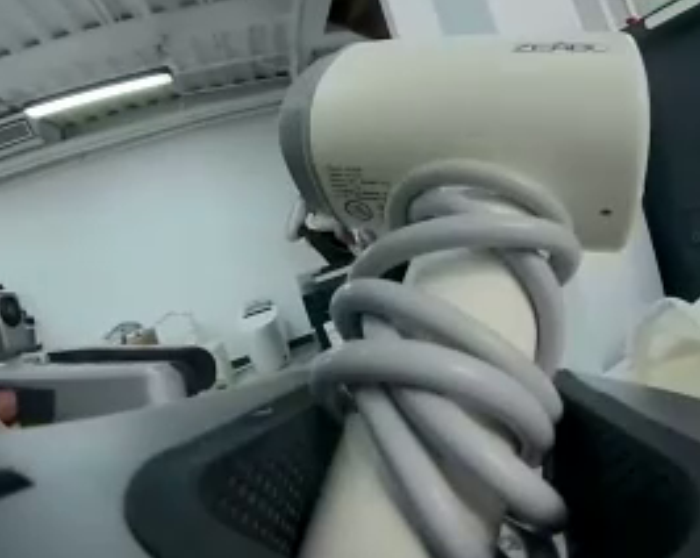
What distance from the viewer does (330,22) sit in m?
2.931

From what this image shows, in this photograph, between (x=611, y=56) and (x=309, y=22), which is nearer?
(x=611, y=56)

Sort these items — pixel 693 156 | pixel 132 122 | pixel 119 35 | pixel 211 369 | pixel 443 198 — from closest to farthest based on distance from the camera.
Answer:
pixel 443 198 → pixel 211 369 → pixel 693 156 → pixel 119 35 → pixel 132 122

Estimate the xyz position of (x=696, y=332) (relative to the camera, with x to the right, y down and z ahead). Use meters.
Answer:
(0.397, 0.088, 0.368)

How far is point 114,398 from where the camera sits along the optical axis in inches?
6.91

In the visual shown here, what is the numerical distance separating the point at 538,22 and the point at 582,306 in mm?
597

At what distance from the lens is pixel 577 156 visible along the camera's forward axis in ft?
0.269

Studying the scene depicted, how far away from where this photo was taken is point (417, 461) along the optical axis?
0.079 m

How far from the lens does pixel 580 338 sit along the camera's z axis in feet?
2.431

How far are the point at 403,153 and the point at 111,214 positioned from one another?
4755mm

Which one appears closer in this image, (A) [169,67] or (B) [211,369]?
(B) [211,369]

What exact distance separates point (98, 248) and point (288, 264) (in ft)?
6.603

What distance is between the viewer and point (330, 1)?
248.6 cm

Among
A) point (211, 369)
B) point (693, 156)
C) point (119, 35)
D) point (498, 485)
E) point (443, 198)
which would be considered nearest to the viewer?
point (498, 485)

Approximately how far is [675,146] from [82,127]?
503.7 cm

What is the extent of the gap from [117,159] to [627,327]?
15.505 feet

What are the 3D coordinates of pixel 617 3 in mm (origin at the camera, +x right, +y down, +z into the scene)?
(1391, -1441, 1458)

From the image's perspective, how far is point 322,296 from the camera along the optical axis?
1.868 meters

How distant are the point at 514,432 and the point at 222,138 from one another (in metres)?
4.597

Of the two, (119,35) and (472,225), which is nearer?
(472,225)

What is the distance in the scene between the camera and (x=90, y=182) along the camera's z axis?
4.014m

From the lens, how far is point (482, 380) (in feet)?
0.247

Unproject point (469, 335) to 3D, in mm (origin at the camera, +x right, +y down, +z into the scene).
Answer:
(23, 12, 78)
